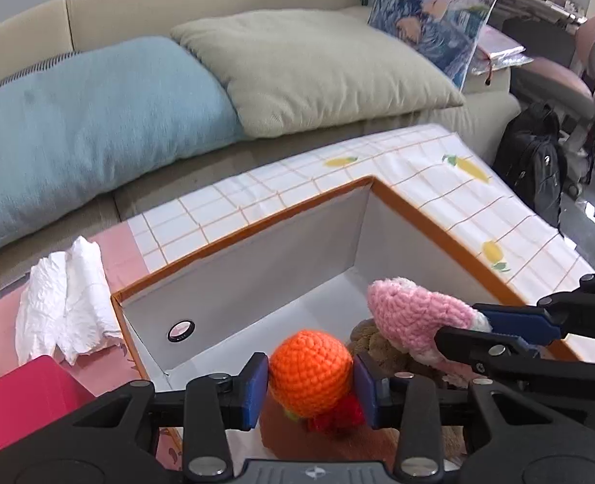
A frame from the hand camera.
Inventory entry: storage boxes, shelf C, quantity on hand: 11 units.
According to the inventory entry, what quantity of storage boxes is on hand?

The quantity of storage boxes on hand is 11 units.

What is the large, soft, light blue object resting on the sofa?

It is a pillow.

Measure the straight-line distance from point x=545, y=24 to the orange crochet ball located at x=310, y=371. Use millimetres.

They're about 2051 mm apart.

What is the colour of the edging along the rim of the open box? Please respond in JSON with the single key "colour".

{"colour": "brown"}

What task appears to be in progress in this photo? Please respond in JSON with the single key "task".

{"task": "handling crocheted items at an open box with grippers"}

